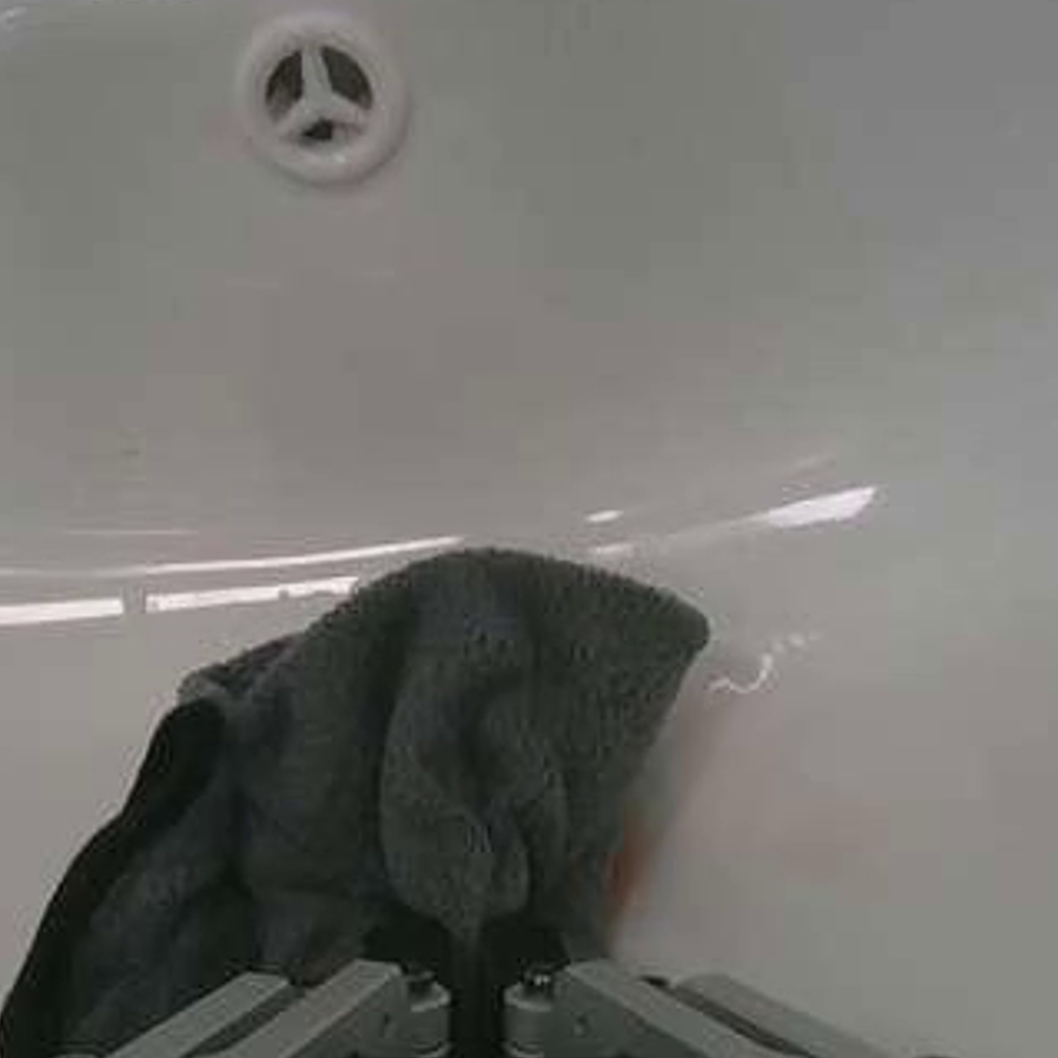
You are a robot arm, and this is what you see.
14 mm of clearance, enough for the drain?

No

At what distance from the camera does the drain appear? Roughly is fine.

Around 208 mm

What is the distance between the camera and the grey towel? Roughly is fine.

Around 187 mm

